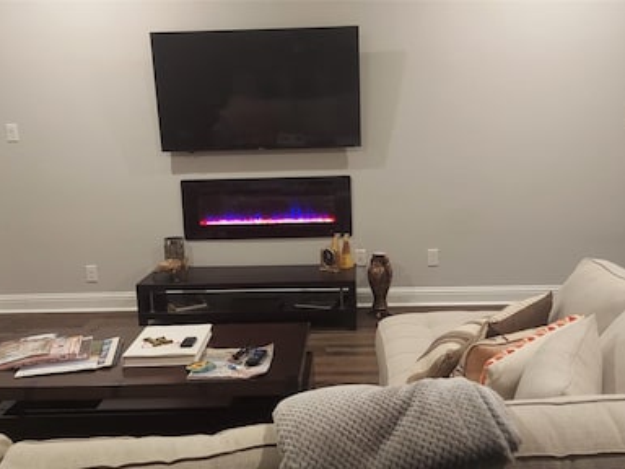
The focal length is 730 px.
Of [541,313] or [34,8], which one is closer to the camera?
[541,313]

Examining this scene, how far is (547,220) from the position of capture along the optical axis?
15.6 feet

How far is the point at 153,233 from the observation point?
16.2 ft

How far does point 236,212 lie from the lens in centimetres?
488

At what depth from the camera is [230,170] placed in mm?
4814

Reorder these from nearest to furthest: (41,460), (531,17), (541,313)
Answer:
(41,460), (541,313), (531,17)

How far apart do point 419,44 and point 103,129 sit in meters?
2.11

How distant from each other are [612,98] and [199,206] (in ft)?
8.99

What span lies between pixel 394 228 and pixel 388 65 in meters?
1.05

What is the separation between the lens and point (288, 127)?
4.65 meters

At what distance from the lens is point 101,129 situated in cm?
480

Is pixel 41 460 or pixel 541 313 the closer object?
pixel 41 460

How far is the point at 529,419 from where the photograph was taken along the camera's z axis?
1.25m

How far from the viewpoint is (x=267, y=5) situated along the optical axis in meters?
4.58

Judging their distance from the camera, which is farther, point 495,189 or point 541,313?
point 495,189

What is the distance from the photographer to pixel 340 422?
46.7 inches

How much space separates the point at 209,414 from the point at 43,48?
9.81 feet

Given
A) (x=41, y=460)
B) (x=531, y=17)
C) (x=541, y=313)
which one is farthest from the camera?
(x=531, y=17)

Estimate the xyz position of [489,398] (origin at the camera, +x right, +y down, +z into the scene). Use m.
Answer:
(0.29, 0.27, 1.19)

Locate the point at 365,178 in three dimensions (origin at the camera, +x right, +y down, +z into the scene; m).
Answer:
(0.35, -0.37, 4.76)

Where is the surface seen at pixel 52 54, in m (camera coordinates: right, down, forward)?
(-1.67, -1.16, 4.72)

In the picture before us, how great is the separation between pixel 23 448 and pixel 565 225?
4.12 m

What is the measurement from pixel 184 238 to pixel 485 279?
2036 mm
